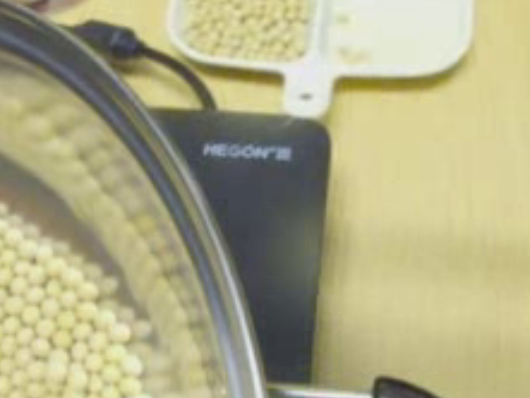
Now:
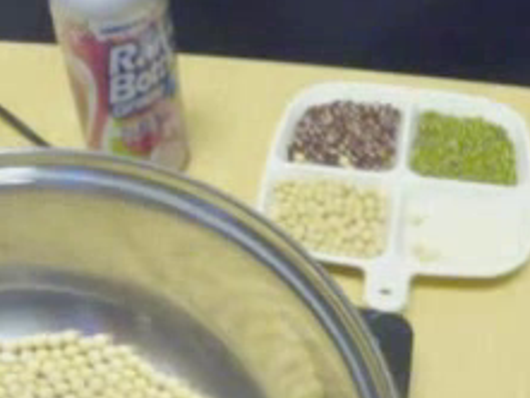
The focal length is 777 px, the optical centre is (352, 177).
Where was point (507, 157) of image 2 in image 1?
out of view
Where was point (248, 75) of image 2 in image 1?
out of view
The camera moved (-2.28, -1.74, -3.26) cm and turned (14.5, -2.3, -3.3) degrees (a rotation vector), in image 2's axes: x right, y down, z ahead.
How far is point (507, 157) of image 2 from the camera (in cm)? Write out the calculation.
Same point in image 1: out of view, so can't triangulate
Depth ≈ 47.8 cm
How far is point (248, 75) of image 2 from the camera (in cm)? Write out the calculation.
Same point in image 1: out of view, so can't triangulate
Depth ≈ 56.1 cm
